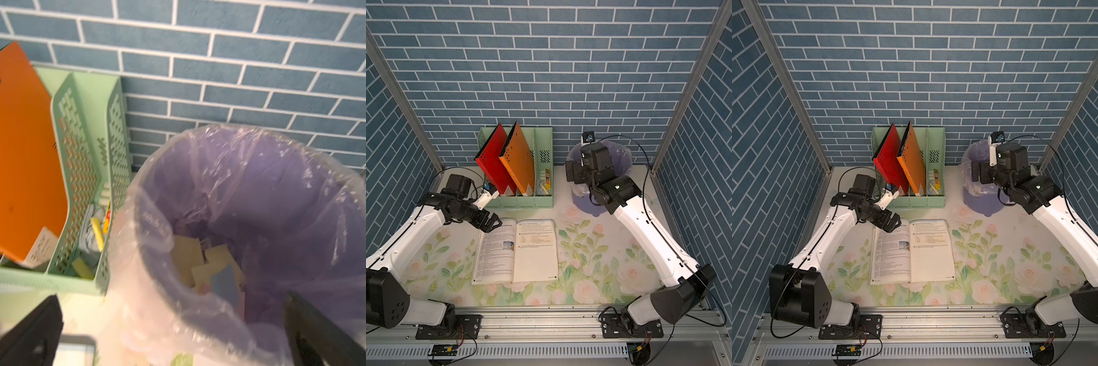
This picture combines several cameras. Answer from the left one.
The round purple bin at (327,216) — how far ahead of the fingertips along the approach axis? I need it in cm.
15cm
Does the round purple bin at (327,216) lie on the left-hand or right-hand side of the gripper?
right
